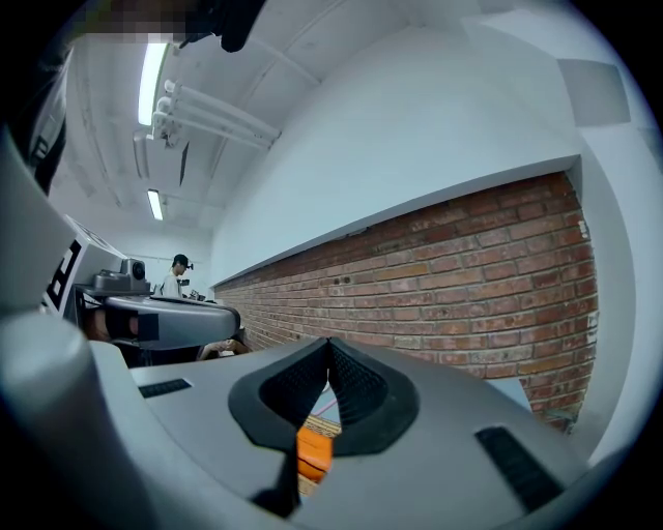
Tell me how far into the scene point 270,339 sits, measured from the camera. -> 126.6 cm
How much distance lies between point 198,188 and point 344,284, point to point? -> 348.2 cm
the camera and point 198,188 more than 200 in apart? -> no
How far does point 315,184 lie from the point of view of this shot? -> 82.4 cm
